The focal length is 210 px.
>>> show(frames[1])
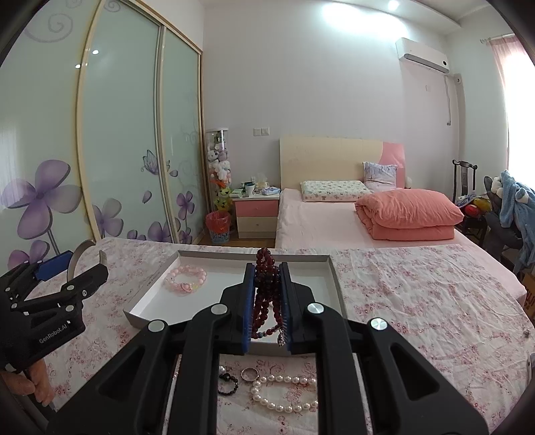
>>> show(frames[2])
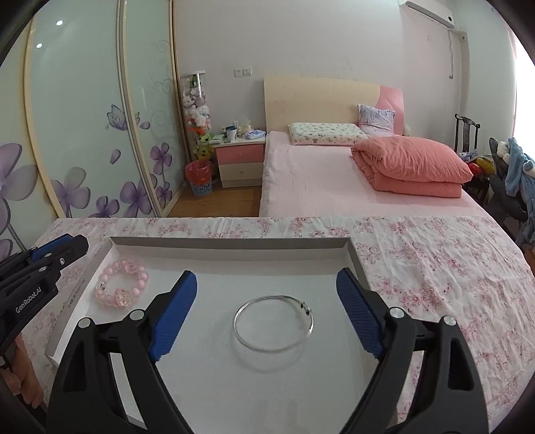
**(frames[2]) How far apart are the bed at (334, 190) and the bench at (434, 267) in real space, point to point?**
About 0.82m.

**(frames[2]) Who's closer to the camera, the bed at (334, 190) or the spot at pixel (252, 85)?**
The bed at (334, 190).

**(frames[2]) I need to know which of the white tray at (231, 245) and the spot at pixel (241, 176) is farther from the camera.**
The spot at pixel (241, 176).

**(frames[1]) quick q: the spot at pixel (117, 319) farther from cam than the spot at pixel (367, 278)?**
No.

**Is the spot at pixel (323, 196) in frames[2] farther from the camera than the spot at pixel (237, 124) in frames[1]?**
No.

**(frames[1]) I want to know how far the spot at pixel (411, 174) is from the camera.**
About 2.08m.

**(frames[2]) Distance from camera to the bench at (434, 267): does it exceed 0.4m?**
No.

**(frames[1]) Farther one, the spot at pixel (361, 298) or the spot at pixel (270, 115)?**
The spot at pixel (270, 115).

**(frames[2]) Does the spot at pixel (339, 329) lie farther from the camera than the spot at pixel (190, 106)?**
No.

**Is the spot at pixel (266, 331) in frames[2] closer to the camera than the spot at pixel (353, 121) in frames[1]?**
Yes.

